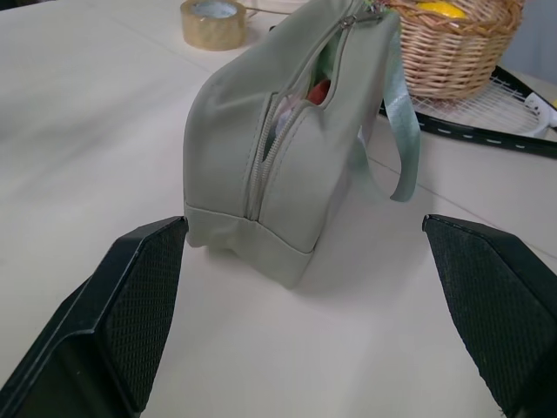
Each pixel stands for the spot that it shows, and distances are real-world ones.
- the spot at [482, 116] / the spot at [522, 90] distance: 3.4 in
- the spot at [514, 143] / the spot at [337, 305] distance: 12.5 in
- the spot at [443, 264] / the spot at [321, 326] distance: 6.3 in
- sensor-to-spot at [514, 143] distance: 15.8 in
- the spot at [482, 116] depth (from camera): 17.6 in
